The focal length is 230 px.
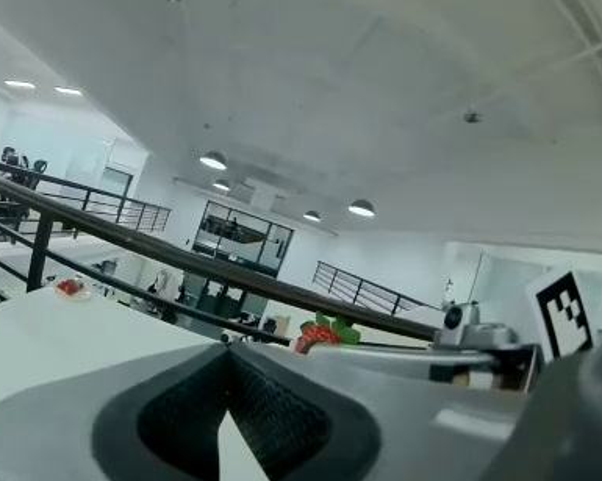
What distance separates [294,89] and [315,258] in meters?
6.17

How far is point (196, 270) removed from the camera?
82.3 cm

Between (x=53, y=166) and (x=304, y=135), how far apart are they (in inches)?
228.22

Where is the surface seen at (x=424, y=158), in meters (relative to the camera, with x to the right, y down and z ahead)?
(2.172, -1.359, 3.976)

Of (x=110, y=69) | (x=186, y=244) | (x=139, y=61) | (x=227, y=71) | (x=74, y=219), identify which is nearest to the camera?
(x=74, y=219)

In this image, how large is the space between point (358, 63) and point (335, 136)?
156.7 cm

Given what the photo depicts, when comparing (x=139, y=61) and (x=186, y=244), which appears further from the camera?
(x=186, y=244)

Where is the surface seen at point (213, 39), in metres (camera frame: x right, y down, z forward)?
(-0.987, -2.725, 2.419)

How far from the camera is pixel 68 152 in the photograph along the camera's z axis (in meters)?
3.53

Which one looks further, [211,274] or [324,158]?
[324,158]

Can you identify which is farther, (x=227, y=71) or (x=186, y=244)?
(x=186, y=244)

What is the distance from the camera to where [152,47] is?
2303 millimetres

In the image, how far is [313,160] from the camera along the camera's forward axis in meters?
5.05

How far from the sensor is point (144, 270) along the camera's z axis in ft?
22.90

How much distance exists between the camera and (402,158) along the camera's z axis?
418.7 cm

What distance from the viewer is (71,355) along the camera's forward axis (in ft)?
1.13

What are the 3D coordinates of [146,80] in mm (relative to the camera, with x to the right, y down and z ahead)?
(-2248, -2569, 2685)

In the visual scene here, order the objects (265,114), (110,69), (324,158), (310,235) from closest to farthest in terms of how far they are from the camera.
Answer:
(110,69)
(265,114)
(324,158)
(310,235)

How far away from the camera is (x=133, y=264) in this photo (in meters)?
6.62

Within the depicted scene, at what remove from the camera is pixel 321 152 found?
4.71 metres

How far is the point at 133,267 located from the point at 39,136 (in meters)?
5.07

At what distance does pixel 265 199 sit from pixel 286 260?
2.49 meters

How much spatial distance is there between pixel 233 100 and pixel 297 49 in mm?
1632
